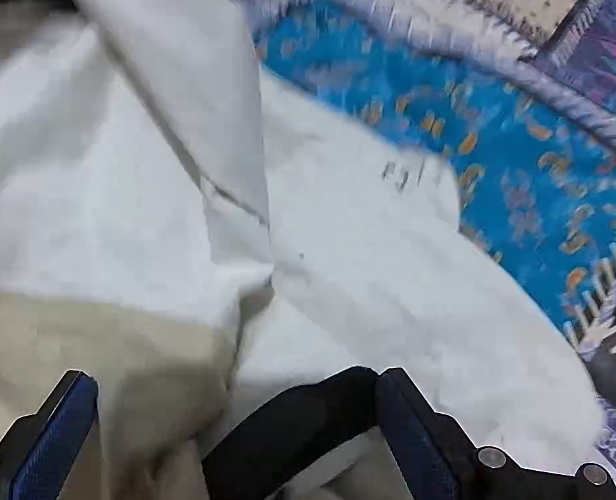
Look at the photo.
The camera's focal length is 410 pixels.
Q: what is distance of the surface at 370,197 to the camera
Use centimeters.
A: 18.3 centimeters
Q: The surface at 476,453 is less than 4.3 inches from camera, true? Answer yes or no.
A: Yes
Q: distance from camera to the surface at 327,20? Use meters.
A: 0.281 meters
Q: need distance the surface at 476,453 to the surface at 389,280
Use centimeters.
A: 9.7 centimeters
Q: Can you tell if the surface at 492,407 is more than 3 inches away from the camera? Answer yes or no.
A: Yes
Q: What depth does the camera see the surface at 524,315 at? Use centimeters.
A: 16.0 centimeters
